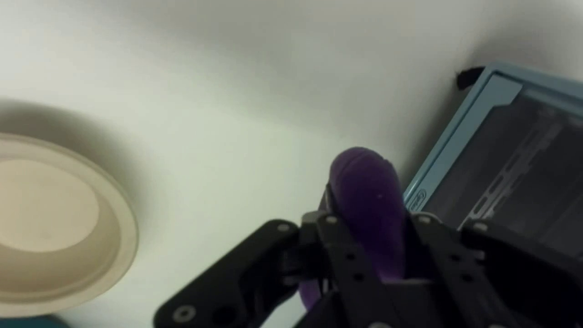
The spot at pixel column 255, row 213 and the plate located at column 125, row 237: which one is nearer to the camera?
The plate located at column 125, row 237 is the nearer one.
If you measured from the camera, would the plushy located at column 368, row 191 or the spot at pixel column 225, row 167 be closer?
The nearer one is the plushy located at column 368, row 191.
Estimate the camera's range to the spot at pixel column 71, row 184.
It's roughly 10.4 in from the lens.
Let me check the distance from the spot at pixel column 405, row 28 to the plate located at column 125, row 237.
Around 11.0 in.
